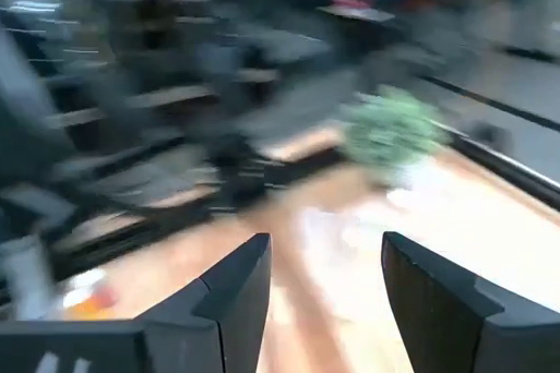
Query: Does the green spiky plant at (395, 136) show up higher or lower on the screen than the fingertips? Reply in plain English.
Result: In the image, the green spiky plant at (395, 136) appears higher than the fingertips.
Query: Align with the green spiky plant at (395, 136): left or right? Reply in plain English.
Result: To reach the green spiky plant at (395, 136), the hand has to go right.
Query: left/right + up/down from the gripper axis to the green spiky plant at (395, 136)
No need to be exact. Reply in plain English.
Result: To line the gripper up with the green spiky plant at (395, 136) in its own frame, it should move 13 cm right and 6 cm down.
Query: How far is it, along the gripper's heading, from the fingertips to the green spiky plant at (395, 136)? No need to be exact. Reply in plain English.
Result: Ignoring sideways offset, the green spiky plant at (395, 136) is ahead of the fingertips along the gripper's axis by 40 cm.
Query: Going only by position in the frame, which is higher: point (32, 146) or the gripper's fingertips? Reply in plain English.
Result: In the frame, point (32, 146) appears higher than the gripper's fingertips.
